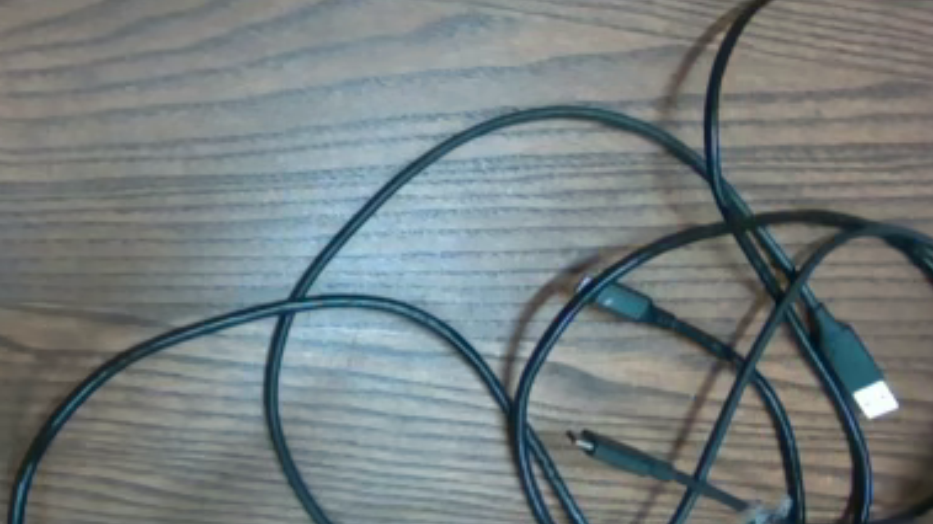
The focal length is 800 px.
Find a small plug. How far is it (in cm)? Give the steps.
Position in the image: (845, 353)
Endpoints: (815, 308), (886, 414)
Apparent span = sqrt((886 - 815)^2 + (414 - 308)^2) = 128 px
Actual span ≈ 4.9 cm
Distance = focal length * actual span / apparent span = 800 * 4.9 / 128 = 30.6 cm
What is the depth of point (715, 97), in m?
0.296
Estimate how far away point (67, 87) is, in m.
0.265
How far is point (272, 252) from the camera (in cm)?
27.5
